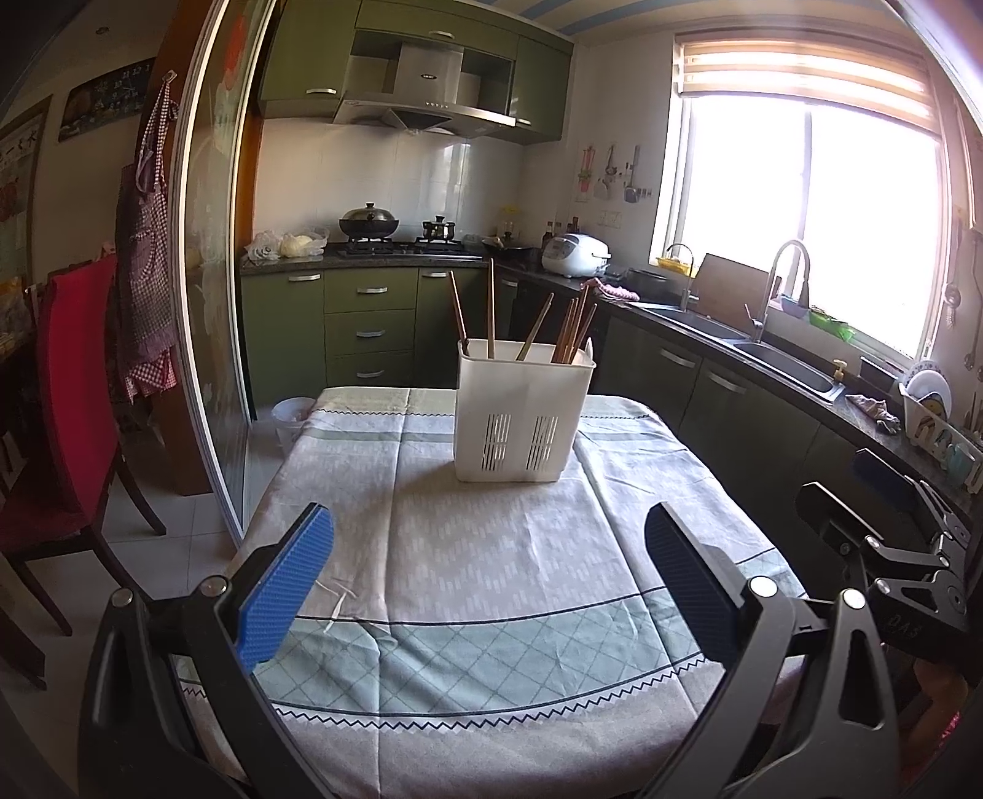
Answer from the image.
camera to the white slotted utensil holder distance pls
40 cm

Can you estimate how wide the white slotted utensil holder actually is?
14 cm

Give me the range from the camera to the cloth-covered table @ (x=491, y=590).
31 cm

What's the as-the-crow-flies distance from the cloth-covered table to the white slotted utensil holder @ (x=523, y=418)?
18 cm

